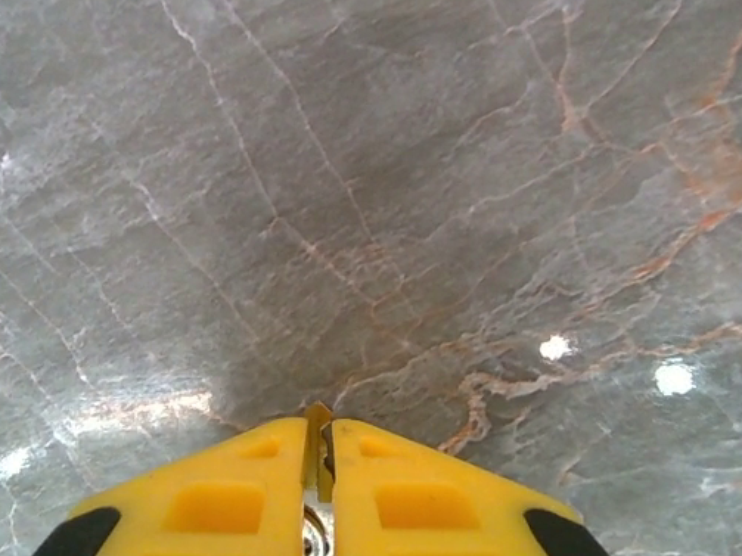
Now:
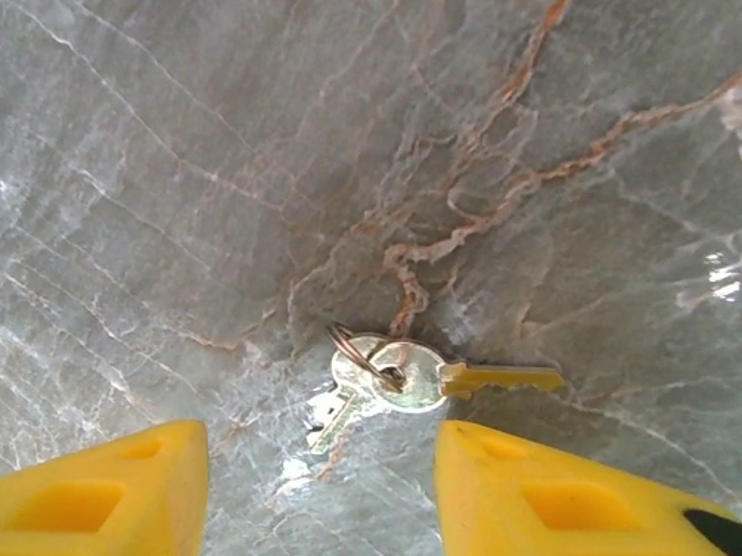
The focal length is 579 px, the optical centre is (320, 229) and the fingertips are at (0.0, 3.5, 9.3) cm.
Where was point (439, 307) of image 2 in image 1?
[495, 440]
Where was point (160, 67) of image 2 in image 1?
[301, 113]
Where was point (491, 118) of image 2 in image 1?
[620, 288]
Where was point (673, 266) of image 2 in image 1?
[710, 455]
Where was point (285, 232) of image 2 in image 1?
[368, 328]
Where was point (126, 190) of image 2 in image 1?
[188, 226]
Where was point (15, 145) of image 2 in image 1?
[52, 122]
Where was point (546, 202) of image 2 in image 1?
[633, 374]
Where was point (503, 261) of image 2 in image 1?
[573, 414]
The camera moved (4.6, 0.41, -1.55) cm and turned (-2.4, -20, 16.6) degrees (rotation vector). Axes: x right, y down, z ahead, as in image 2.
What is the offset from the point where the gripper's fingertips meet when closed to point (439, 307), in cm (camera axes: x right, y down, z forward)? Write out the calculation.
In image 1: (495, 440)
Lens distortion: small
With the camera's turn undone = (495, 440) rotated by (2.4, 20, -16.6) degrees = (812, 352)
Disparity in x = 812 - 439 = 373 px
Pixels from centre = 812 - 320 = 492 px
Depth = (focal length * move right - pixels from centre * move ahead) / disparity = (579 * 4.6 - 492 * (-1.55)) / 373 = (2663.4 - (-762.6)) / 373 = 3426 / 373 = 9.2 cm
Right of the camera = (x - centre x) * depth / focal length = (439 - 320) * 9.2 / 579 = 1.9 cm
Down from the camera = (y - centre y) * depth / focal length = (307 - 229) * 9.2 / 579 = 1.2 cm
Offset = (right, down, depth) - fingertips = (1.9, 1.2, 9.2) - (0.0, 3.5, 9.3) = (1.9, -2.3, -0.1) cm
Would the fingertips close on that exact spot? no
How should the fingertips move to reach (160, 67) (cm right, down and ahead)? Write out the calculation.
In image 1: (301, 113)
Lens distortion: small
With the camera's turn undone = (301, 113) rotated by (2.4, 20, -16.6) degrees = (468, 63)
Disparity in x = 468 - 160 = 308 px
Pixels from centre = 468 - 320 = 148 px
Depth = (focal length * move right - pixels from centre * move ahead) / disparity = (579 * 4.6 - 148 * (-1.55)) / 308 = (2663.4 - (-229.4)) / 308 = 2892.8 / 308 = 9.4 cm
Right of the camera = (x - centre x) * depth / focal length = (160 - 320) * 9.4 / 579 = -2.6 cm
Down from the camera = (y - centre y) * depth / focal length = (67 - 229) * 9.4 / 579 = -2.6 cm
Offset = (right, down, depth) - fingertips = (-2.6, -2.6, 9.4) - (0.0, 3.5, 9.3) = (-2.6, -6.1, 0.1) cm
Would the fingertips close on that exact spot? no
